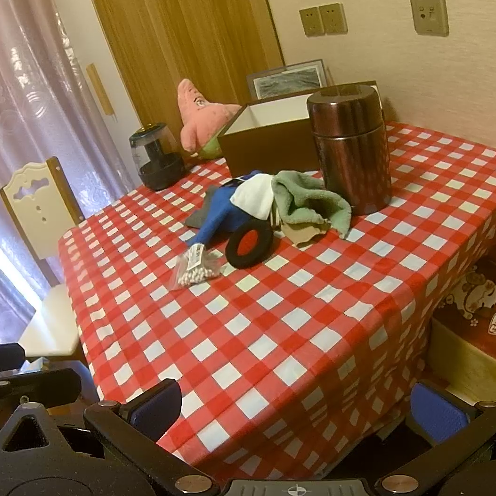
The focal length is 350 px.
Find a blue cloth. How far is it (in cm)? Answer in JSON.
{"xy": [215, 217], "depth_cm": 56.8}
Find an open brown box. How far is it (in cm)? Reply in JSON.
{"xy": [269, 144], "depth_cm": 65.5}
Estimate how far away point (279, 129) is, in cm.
62.7
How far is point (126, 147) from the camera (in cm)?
118.4
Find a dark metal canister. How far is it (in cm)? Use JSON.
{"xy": [352, 154], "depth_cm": 47.3}
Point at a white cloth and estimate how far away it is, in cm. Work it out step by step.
Pixel: (255, 196)
Endpoints: (246, 212), (268, 174)
Size in pixels = sqrt((268 - 246)^2 + (212 - 174)^2) = 44 px
Real size ≈ 7.4 cm
Distance from the camera = focal length * real size / size in pixels = 350 * 7.4 / 44 = 58.9 cm
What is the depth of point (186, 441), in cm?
34.1
